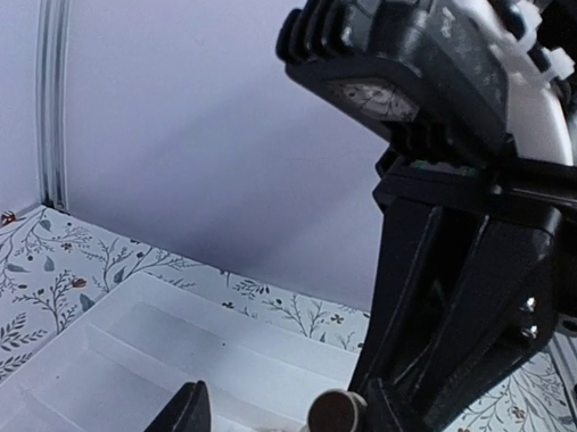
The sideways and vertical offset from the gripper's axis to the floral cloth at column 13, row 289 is 11.0 inches to the left and 5.1 inches down.
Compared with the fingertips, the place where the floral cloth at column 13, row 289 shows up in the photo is higher.
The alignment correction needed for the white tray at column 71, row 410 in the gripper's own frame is 6.3 inches to the left and 5.9 inches down.
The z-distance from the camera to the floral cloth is 12.7 inches.
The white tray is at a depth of 9.0 inches.
